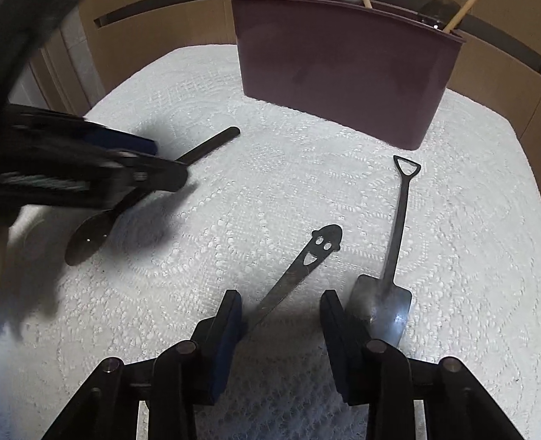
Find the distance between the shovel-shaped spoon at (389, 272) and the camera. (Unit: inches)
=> 5.1 inches.
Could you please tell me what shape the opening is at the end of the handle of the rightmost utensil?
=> The opening is roughly triangular.
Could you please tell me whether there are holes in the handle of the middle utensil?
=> Yes, the handle of the middle utensil has holes in it.
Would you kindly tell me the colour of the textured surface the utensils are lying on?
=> White or off-white
